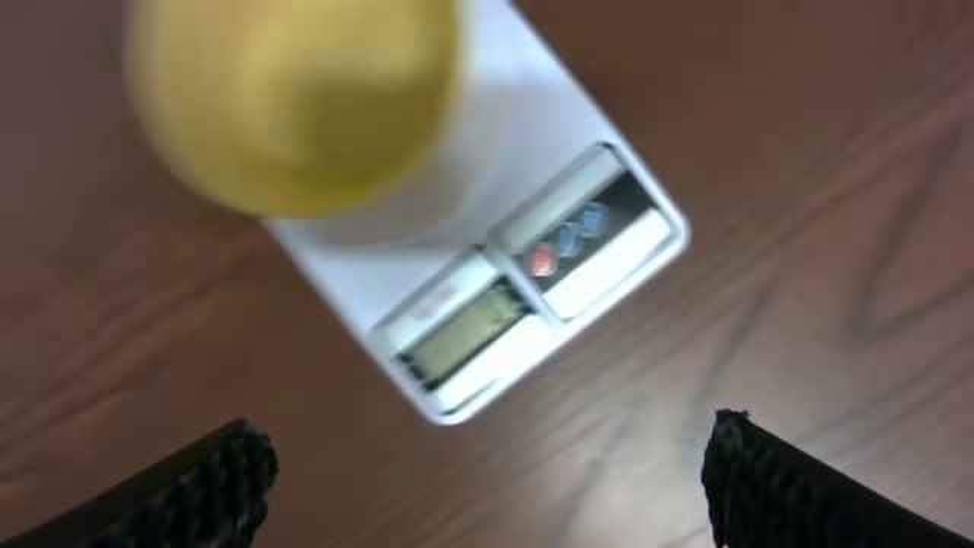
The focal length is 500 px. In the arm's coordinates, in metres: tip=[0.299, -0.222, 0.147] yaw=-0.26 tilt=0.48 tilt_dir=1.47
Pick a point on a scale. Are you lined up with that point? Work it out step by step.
Scale: pixel (502, 274)
Spot straight below the gripper: (512, 350)
Error right in the image: about -0.004 m
Error up in the image: about 0.035 m
Image right, in the arm's axes = (cos(yaw), sin(yaw)) = (cos(-0.26), sin(-0.26)) = (0.966, -0.257)
Image up, in the arm's axes = (-sin(yaw), cos(yaw)) = (0.257, 0.966)
Move = error right * image right + error up * image up = -0.004 * (0.966, -0.257) + 0.035 * (0.257, 0.966) = (0.005, 0.035) m
Goal = tip + move = (0.299, -0.222) + (0.005, 0.035) = (0.304, -0.187) m
Length of the move = sqrt(0.005^2 + 0.035^2) = 0.035 m
Lined up (within 0.02 m)? 0.035 >= 0.02, so no
